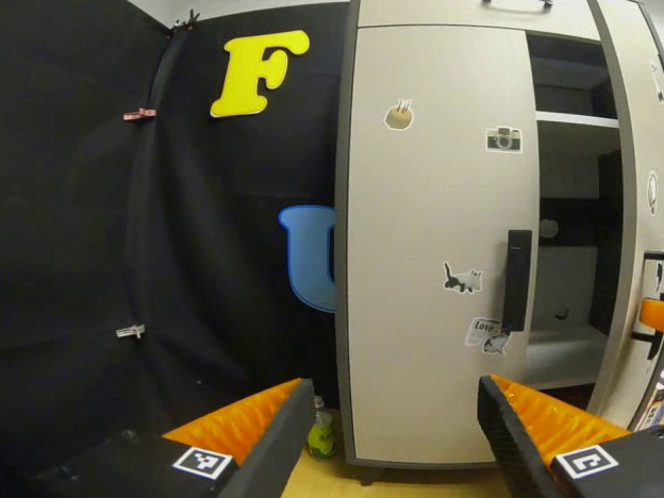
Relative to the camera, pixel x=412, y=298 sits at a depth of 44.0 cm.
The camera sees pixel x=508, y=270 at a depth of 36.8 cm.
Of pixel x=311, y=194 and pixel x=499, y=225, the one in front from the camera's view is pixel x=499, y=225.
In this image, the depth of pixel x=352, y=137 is roughly 43.3 cm.
